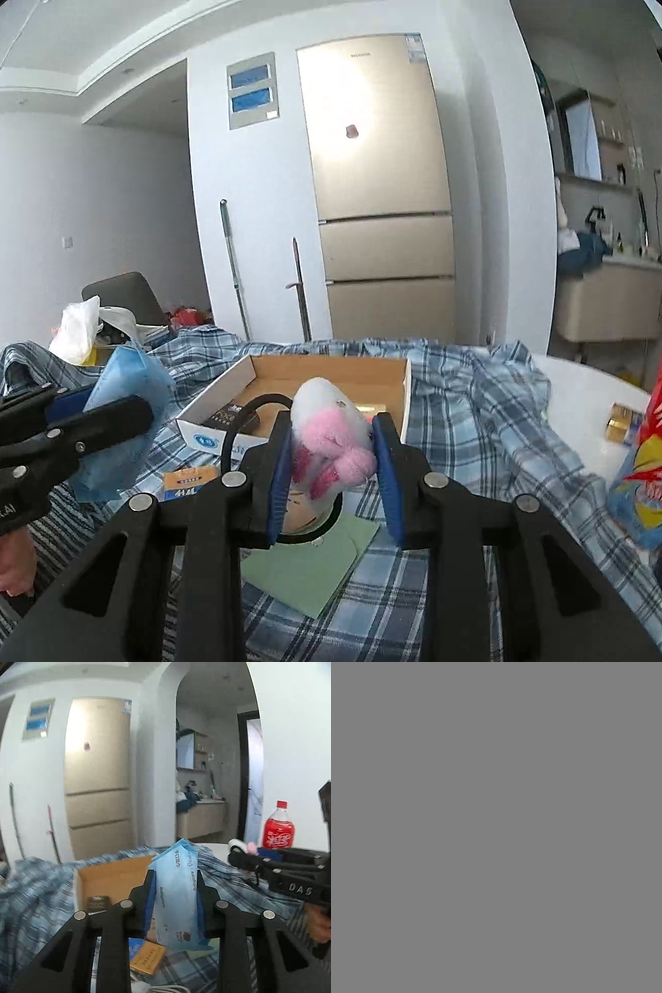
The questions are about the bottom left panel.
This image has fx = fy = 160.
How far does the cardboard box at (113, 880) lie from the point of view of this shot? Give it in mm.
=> 375 mm
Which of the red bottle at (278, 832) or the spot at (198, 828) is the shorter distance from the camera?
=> the red bottle at (278, 832)
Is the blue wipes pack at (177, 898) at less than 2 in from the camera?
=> no
